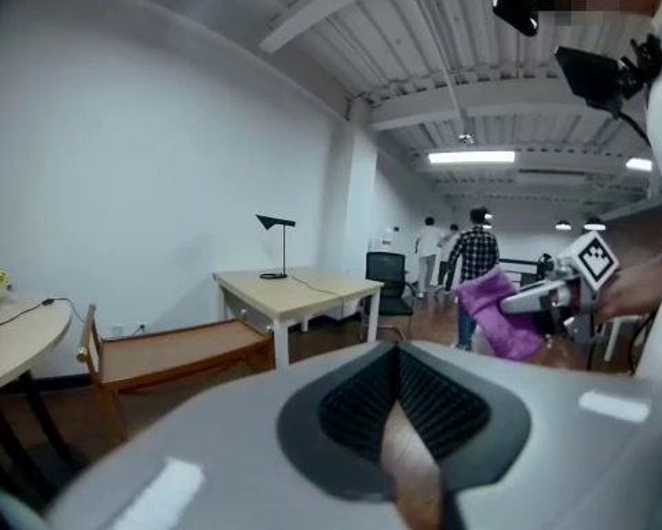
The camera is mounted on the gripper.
- Please tell me the depth of the spot at (456,134) as seen from the camera. Round it.
- ~7 ft
- farther from camera: the cloth @ (497,317) or the spot at (335,229)?
- the spot at (335,229)
- Which is the far one, the spot at (245,215) or the spot at (277,252)?
- the spot at (277,252)
